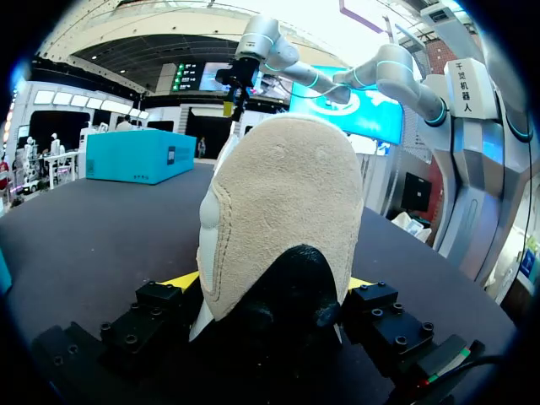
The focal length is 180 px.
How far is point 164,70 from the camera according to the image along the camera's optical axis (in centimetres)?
435.9

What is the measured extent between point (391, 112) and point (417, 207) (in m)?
1.074

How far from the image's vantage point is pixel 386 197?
161.8 cm

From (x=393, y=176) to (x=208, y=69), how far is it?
627.3 centimetres

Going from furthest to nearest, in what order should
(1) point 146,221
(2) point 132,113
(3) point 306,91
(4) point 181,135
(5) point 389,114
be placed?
(2) point 132,113, (3) point 306,91, (5) point 389,114, (4) point 181,135, (1) point 146,221

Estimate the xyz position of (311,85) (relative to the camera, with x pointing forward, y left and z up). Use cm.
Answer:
(55.2, -16.5, 46.1)

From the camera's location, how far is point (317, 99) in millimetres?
1357

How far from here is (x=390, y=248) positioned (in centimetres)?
25.2

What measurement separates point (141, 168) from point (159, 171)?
5.4cm

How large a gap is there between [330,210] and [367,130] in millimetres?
1547

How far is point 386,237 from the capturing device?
0.300m

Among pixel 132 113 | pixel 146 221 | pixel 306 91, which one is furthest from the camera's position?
pixel 132 113

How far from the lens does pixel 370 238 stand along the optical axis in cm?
28.7

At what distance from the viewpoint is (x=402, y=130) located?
1.076 meters

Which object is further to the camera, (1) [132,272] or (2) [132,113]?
(2) [132,113]

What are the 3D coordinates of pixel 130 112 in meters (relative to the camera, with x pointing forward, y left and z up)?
(4.631, 5.357, 3.650)

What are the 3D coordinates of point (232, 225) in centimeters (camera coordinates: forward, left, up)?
(5.9, 1.2, -0.6)

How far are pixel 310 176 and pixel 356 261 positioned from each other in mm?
195

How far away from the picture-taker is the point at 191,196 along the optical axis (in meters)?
0.351

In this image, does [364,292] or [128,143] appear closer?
[364,292]

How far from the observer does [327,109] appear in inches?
52.59

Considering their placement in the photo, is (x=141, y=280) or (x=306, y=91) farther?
(x=306, y=91)

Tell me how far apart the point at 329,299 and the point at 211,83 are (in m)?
6.535
